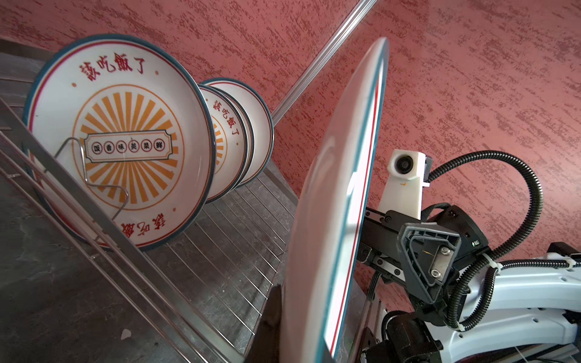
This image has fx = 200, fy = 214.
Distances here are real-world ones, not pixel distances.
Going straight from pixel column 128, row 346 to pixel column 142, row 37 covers 53.4 cm.
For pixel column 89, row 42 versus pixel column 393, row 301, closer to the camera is pixel column 89, row 42.
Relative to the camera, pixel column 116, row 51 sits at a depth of 20.5 cm.
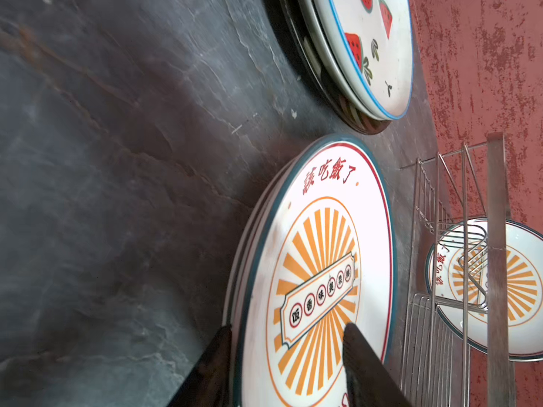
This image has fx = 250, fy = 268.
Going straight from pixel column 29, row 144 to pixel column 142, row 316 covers 7.4 cm.
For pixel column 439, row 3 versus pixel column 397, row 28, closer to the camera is pixel column 397, row 28.
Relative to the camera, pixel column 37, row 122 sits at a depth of 9.1 cm.
